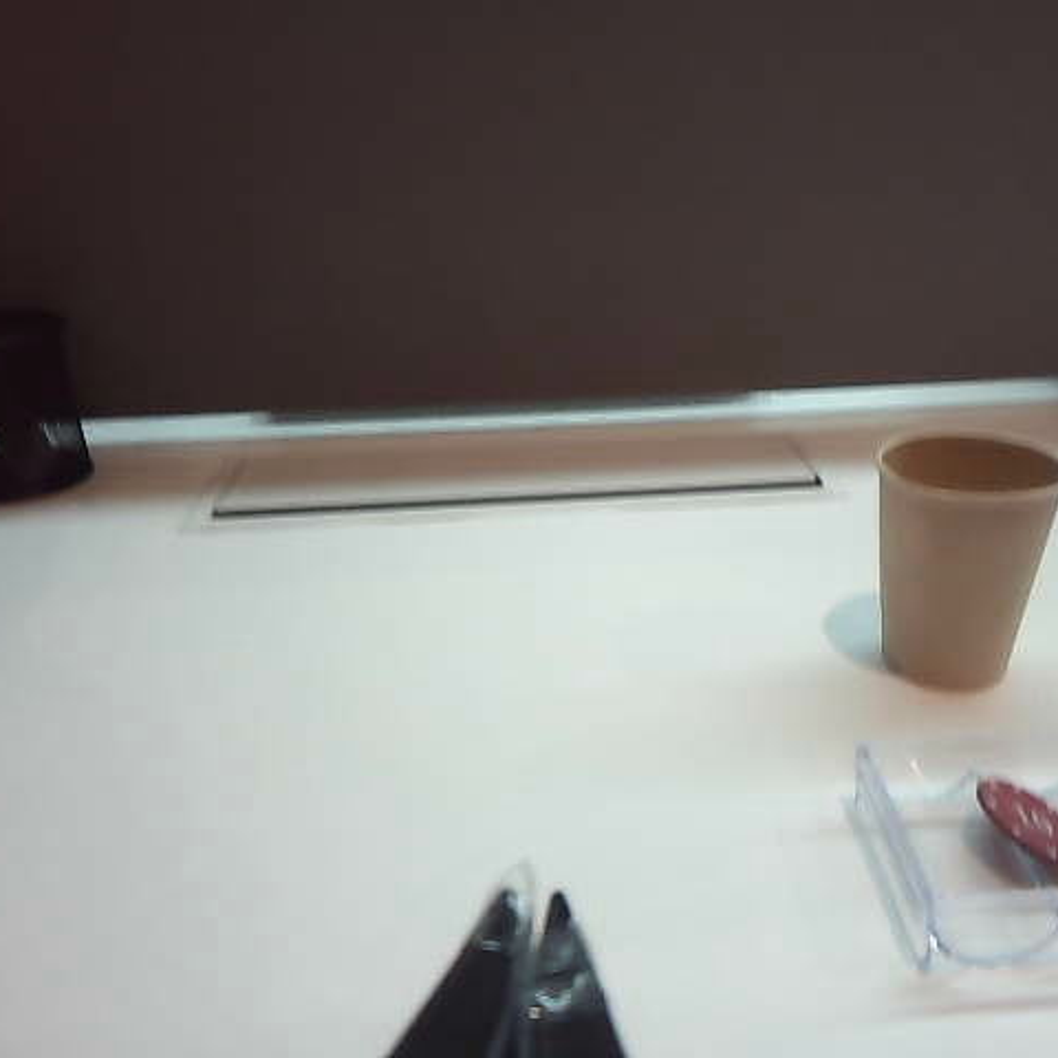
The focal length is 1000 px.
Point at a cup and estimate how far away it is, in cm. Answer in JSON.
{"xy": [955, 618], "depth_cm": 40.2}
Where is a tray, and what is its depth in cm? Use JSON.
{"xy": [970, 902], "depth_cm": 31.6}
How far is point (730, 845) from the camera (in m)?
0.34
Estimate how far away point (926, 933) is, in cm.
30.5
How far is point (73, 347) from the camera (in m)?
0.65
